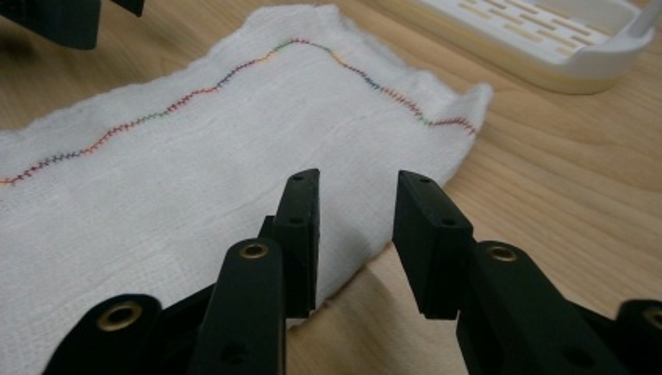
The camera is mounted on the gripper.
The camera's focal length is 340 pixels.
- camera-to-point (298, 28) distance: 19 centimeters
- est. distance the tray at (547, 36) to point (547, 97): 4 centimeters
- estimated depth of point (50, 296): 11 centimeters
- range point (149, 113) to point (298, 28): 9 centimeters
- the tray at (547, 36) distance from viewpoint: 19 centimeters
